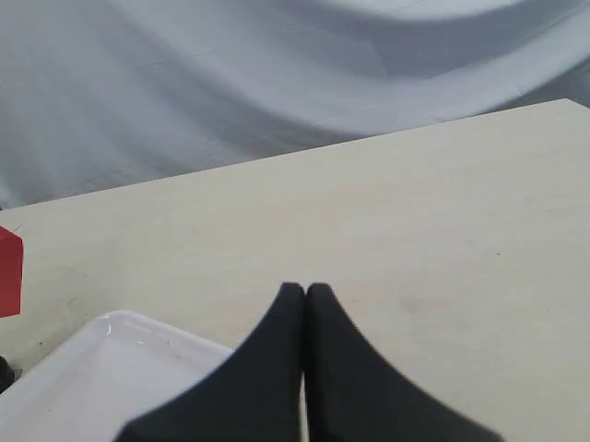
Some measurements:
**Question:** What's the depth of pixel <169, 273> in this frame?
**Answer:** approx. 473mm

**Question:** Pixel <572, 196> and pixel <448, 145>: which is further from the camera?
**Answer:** pixel <448, 145>

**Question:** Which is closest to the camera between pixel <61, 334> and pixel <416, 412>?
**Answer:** pixel <416, 412>

